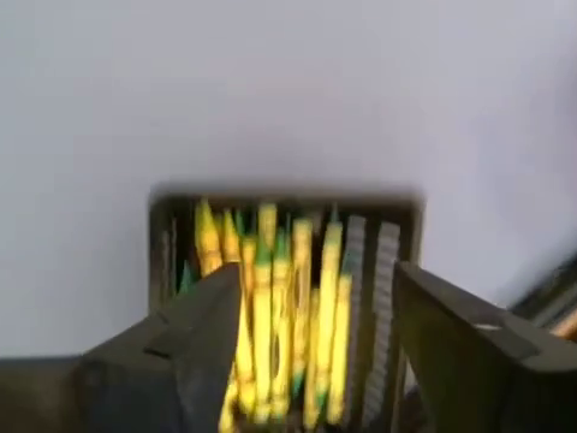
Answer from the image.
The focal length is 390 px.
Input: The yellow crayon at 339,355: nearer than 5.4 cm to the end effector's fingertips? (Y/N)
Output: N
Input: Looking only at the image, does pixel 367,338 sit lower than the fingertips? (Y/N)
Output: Y
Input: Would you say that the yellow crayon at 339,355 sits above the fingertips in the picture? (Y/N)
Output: N
